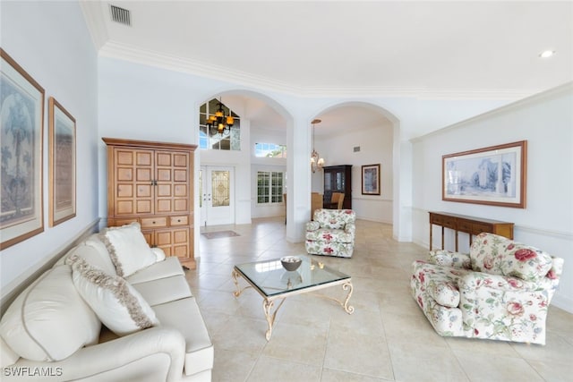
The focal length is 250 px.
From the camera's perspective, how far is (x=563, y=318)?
2.45 metres

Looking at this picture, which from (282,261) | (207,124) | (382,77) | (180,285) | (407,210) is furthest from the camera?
(207,124)

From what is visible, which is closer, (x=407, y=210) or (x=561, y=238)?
(x=561, y=238)

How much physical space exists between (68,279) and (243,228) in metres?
5.99

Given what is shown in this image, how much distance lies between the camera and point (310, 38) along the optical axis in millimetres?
3379

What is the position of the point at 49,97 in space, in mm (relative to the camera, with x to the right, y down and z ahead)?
(-1692, -672, 1808)

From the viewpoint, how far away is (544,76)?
14.7 feet

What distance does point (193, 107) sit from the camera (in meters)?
4.20

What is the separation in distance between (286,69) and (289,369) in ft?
13.7

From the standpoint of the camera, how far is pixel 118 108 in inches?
145

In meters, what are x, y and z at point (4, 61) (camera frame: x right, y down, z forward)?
(-1.34, -0.62, 1.20)

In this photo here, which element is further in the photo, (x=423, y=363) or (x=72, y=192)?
(x=72, y=192)

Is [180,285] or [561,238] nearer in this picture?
[180,285]

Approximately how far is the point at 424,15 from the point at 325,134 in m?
7.01

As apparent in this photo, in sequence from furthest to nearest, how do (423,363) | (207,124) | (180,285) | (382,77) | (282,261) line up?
1. (207,124)
2. (382,77)
3. (282,261)
4. (180,285)
5. (423,363)

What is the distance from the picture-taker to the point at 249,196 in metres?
8.27

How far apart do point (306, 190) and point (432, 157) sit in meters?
2.50

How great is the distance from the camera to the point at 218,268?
12.7ft

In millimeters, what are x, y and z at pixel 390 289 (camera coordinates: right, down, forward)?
(1279, 1208, 3104)

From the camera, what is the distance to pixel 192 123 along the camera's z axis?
13.7 ft

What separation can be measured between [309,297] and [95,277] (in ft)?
6.97

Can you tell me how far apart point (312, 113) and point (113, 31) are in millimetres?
3451

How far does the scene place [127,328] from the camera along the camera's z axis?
4.37ft
